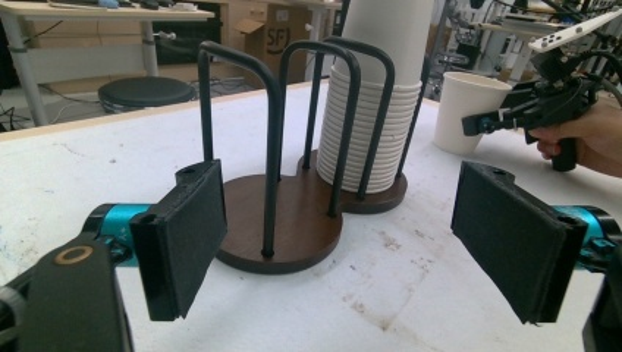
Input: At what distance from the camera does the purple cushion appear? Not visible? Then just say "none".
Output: none
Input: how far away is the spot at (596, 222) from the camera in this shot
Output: about 7.3 centimetres
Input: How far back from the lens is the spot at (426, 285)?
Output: about 21.2 centimetres
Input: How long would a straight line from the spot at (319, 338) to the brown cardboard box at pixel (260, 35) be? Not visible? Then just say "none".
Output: about 275.7 centimetres
